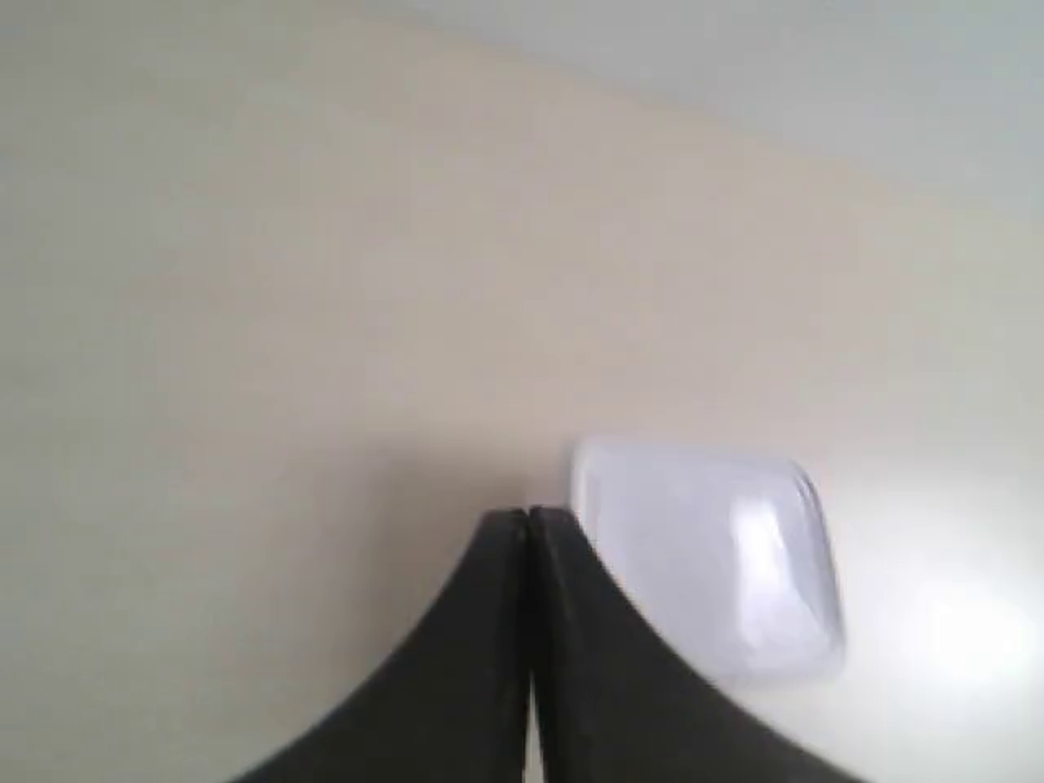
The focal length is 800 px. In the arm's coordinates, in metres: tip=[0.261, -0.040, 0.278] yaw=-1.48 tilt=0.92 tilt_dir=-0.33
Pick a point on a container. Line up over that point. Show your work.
Container: pixel (710, 557)
Where the gripper would land: (201, 692)
Error right in the image: about 0.296 m
Error up in the image: about 0.089 m
Image right, in the arm's axes = (cos(yaw), sin(yaw)) = (cos(-1.48), sin(-1.48)) = (0.091, -0.996)
Image up, in the arm's axes = (-sin(yaw), cos(yaw)) = (0.996, 0.091)
Move = error right * image right + error up * image up = 0.296 * (0.091, -0.996) + 0.089 * (0.996, 0.091) = (0.116, -0.287) m
Target = tip + move = (0.261, -0.040) + (0.116, -0.287) = (0.377, -0.327) m
Distance to move = sqrt(0.116^2 + (-0.287)^2) = 0.310 m
Lined up before the move (within 0.02 m)? 0.310 >= 0.02, so no
